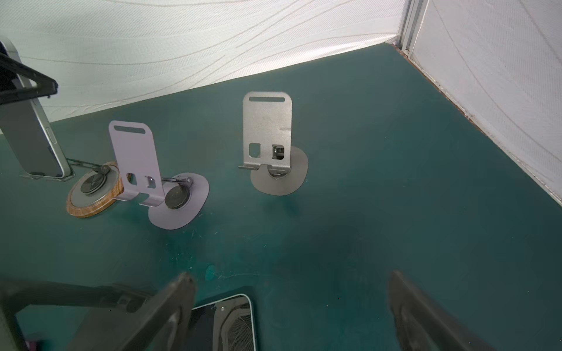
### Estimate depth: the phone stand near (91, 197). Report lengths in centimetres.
29.7

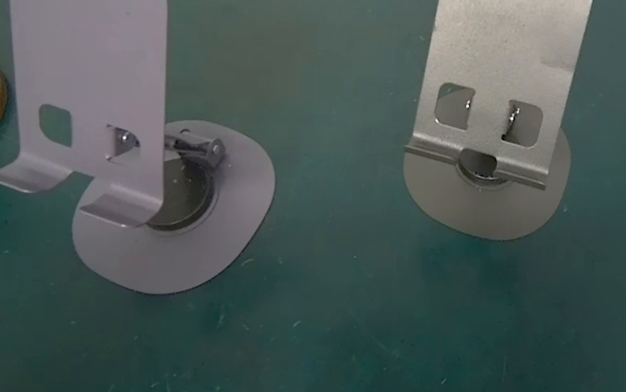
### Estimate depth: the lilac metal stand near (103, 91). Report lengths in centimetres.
21.8

